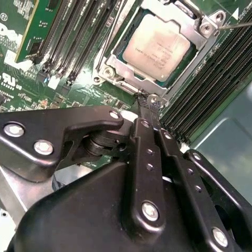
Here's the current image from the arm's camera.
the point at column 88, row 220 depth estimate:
6 cm.
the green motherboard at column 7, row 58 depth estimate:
17 cm.
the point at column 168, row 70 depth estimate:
17 cm.
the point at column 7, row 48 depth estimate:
17 cm.
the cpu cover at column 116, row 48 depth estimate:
17 cm.
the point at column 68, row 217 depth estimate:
6 cm.
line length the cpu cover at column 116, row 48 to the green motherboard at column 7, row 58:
9 cm.
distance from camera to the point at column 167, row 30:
16 cm.
